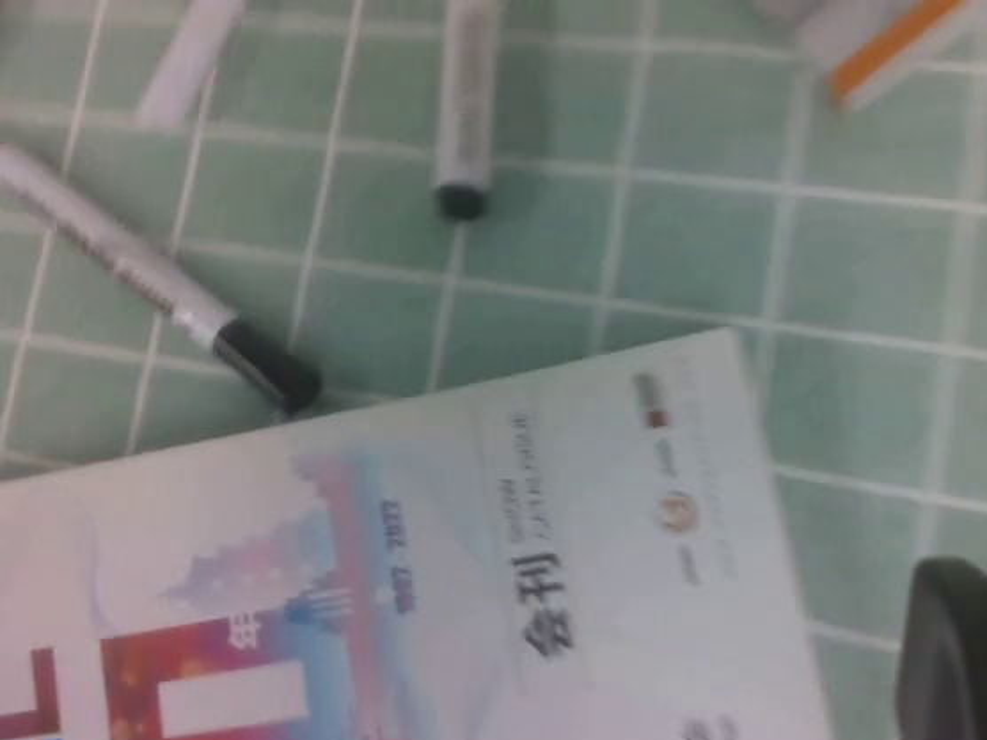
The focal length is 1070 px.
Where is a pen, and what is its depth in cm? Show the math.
Pixel: (286, 380)
Endpoints: (140, 295), (167, 260)
Size in pixels = sqrt((167 - 140)**2 + (295 - 260)**2) = 44 px
True size ~ 1.4 cm
Depth = focal length * true size / size in pixels = 1070 * 1.4 / 44 = 34.0 cm
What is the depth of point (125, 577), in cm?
32.1
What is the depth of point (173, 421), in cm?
34.8
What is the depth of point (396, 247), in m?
0.338
